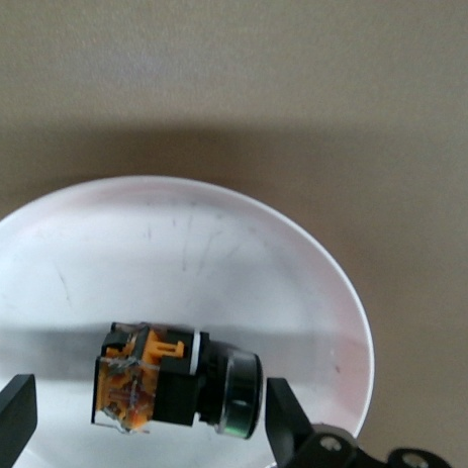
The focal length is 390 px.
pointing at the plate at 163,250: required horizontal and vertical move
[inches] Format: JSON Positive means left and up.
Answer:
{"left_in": -0.1, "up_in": 2.3}
